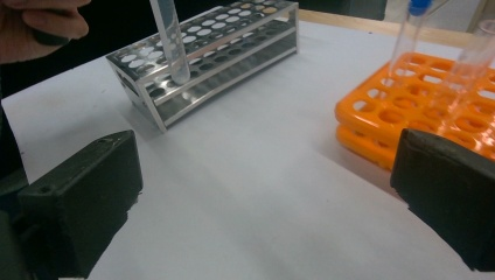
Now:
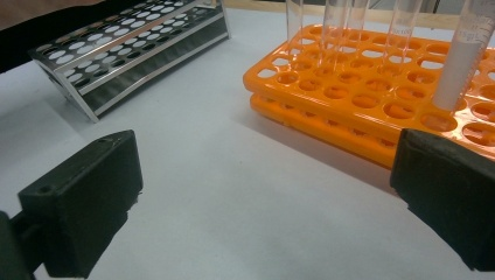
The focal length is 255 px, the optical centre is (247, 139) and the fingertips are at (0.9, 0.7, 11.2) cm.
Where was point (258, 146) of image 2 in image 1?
[345, 183]
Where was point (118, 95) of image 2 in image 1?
[188, 106]
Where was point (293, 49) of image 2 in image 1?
[390, 80]
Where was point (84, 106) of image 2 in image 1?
[155, 116]
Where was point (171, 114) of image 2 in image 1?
[242, 134]
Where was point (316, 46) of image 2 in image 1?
[418, 79]
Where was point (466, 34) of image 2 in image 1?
out of view
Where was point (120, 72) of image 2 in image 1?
[193, 84]
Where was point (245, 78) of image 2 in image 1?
[338, 108]
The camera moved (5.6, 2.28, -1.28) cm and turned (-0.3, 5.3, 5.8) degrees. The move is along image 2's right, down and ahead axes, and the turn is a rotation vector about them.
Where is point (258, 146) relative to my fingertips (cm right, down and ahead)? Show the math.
Same point in image 1: (345, 183)
Lens distortion: small
With the camera's turn undone = (345, 183) rotated by (0.3, -5.3, -5.8) degrees = (322, 172)
Shift in x = 322 − 258 = 64 px
Pixels from centre = 322 − 247 = 75 px
Depth = (focal length × move right − pixels from centre × move ahead) / shift = (255 × 5.6 − 75 × (-1.28)) / 64 = (1428 − (-96)) / 64 = 1524 / 64 = 23.8 cm
Right of the camera = (x − centre x) × depth / focal length = (258 − 247) × 23.8 / 255 = 1.0 cm
Down from the camera = (y − centre y) × depth / focal length = (146 − 139) × 23.8 / 255 = 0.7 cm
From the fingertips = (right, down, depth) − fingertips = (1.0, 0.7, 23.8) − (0.9, 0.7, 11.2) = (0.1, 0.0, 12.6) cm
If I closed now, would that point be between the fingertips? no
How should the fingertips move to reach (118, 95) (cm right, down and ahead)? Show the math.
Same point in image 1: (188, 106)
Lens distortion: small
With the camera's turn undone = (188, 106) rotated by (0.3, -5.3, -5.8) degrees = (159, 111)
Shift in x = 159 − 118 = 41 px
Pixels from centre = 159 − 247 = -88 px
Depth = (focal length × move right − pixels from centre × move ahead) / shift = (255 × 5.6 − (-88) × (-1.28)) / 41 = (1428 − 112.64) / 41 = 1315.36 / 41 = 32.1 cm
Right of the camera ≈ -16.3 cm
Down from the camera ≈ -5.7 cm
From the fingertips = (right, down, depth) − fingertips = (-16.3, -5.7, 32.1) − (0.9, 0.7, 11.2) = (-17.2, -6.4, 20.9) cm
If I closed now, would that point be between the fingertips? no
